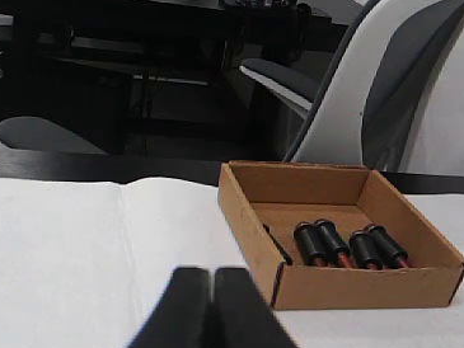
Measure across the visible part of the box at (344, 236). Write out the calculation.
True span ~ 16.6 cm
Endpoints: (235, 236), (444, 236)
Span in the image = 444 - 235 = 209 px
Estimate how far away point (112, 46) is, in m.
2.54
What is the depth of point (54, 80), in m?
1.88
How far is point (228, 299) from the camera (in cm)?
10.1
